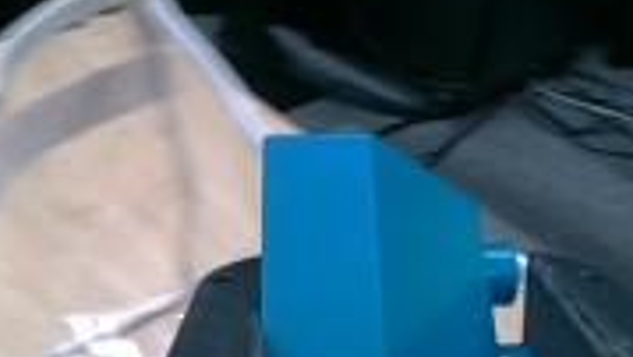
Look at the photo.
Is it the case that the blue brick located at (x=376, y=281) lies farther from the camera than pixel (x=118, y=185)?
no
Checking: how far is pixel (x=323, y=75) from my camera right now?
182.0 centimeters
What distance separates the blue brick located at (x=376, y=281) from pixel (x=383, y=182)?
1.3 centimeters
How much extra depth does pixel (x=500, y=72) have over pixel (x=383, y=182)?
168.2 centimeters
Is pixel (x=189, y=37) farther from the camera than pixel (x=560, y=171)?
no
